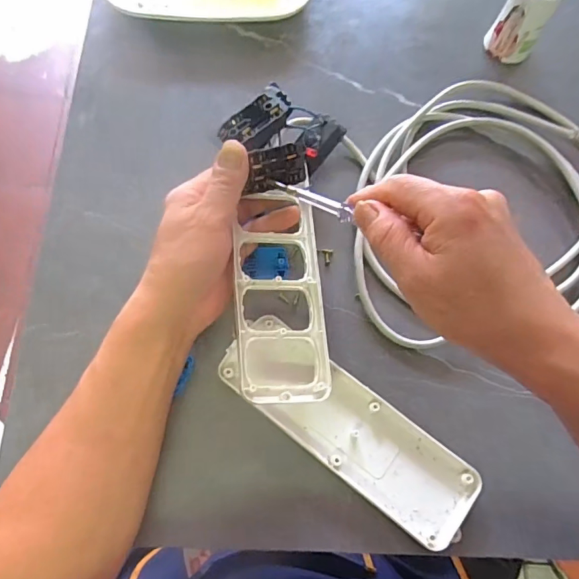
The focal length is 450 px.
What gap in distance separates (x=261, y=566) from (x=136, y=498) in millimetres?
205

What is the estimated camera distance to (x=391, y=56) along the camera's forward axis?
492 mm

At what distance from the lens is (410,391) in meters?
0.364

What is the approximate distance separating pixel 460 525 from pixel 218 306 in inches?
9.13

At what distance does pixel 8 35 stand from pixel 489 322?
170.4 centimetres

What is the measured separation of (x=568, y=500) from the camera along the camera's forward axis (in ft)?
1.088

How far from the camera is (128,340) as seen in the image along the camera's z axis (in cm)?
28.8

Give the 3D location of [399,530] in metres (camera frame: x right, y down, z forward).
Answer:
(0.077, 0.173, 0.320)

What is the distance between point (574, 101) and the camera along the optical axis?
1.649 ft

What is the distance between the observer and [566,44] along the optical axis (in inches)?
20.86

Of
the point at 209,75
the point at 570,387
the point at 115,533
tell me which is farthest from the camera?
the point at 209,75

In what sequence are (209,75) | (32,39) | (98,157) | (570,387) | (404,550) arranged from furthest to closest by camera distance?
1. (32,39)
2. (209,75)
3. (98,157)
4. (404,550)
5. (570,387)

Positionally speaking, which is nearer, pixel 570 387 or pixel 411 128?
pixel 570 387

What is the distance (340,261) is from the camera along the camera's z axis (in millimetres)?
400

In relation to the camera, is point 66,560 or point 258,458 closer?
point 66,560

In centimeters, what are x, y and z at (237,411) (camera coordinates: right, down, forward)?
(-4.2, 9.7, 34.9)

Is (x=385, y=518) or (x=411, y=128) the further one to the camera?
(x=411, y=128)

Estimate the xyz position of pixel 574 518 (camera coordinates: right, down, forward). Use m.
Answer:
(0.199, 0.163, 0.328)

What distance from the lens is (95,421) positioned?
0.274 m

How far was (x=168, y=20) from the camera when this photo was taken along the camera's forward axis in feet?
1.602

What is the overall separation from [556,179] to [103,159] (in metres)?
0.420

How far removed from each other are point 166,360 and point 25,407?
5.08 inches

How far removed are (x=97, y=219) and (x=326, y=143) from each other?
21.1 cm
